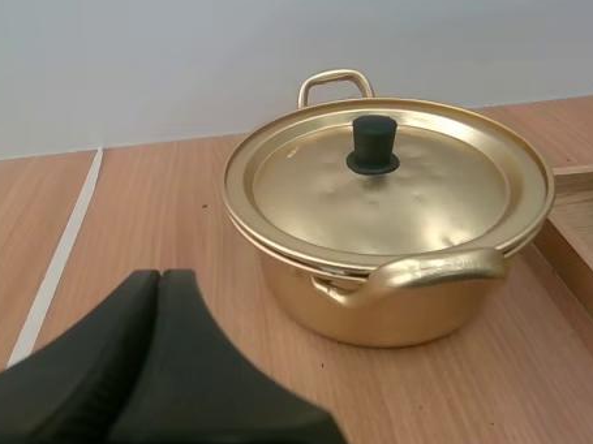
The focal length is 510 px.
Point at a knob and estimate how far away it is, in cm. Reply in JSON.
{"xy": [373, 158], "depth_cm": 27.1}
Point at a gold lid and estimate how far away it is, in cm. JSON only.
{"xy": [468, 186], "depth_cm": 25.7}
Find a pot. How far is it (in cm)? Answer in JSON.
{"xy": [387, 210], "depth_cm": 24.9}
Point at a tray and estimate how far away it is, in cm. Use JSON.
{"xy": [584, 236], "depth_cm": 30.8}
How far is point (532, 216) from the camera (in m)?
0.233
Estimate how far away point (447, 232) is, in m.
0.234
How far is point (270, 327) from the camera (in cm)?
29.2
